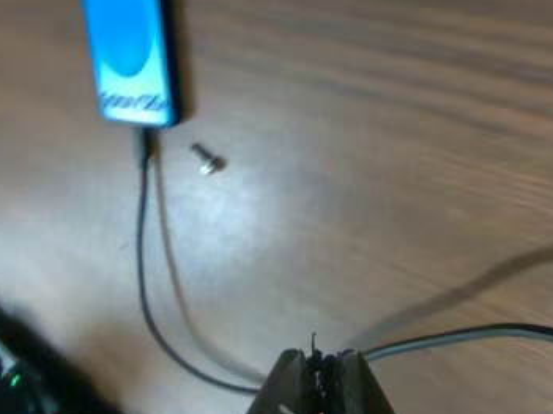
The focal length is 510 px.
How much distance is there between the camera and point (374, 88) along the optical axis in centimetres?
20.3

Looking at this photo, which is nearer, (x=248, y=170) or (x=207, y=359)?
(x=248, y=170)

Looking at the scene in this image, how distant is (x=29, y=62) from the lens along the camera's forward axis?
1.290 feet

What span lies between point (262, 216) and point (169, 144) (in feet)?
0.255

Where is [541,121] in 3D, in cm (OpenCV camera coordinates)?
(8.8, -2.8, 16.3)

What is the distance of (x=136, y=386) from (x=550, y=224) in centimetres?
35.1

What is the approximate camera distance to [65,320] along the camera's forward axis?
1.574ft

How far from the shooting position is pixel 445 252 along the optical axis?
0.201 meters

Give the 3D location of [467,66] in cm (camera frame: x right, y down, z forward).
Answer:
(6.8, -5.0, 17.5)

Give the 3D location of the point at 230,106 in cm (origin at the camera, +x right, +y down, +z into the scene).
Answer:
(-2.3, -5.1, 26.0)

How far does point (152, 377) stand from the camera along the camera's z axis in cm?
39.7

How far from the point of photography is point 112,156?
0.350 metres

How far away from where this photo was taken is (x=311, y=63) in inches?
8.65

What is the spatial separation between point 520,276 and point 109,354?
0.355 meters

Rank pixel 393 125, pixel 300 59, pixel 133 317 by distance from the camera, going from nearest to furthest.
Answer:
pixel 393 125 < pixel 300 59 < pixel 133 317

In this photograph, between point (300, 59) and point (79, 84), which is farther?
point (79, 84)

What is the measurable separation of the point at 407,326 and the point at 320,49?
12.6 cm

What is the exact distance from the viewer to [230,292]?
11.91 inches

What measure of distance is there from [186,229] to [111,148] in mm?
84

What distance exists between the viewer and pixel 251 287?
0.289m

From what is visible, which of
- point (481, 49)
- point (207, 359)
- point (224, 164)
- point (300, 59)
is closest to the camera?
point (481, 49)

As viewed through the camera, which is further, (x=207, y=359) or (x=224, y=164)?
(x=207, y=359)

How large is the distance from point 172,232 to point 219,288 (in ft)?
0.159
